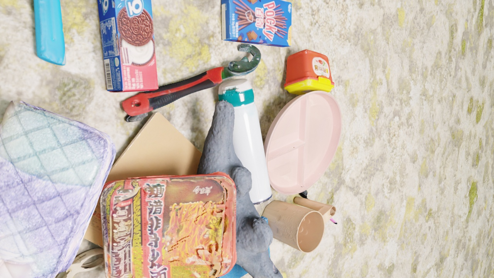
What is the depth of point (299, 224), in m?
0.689
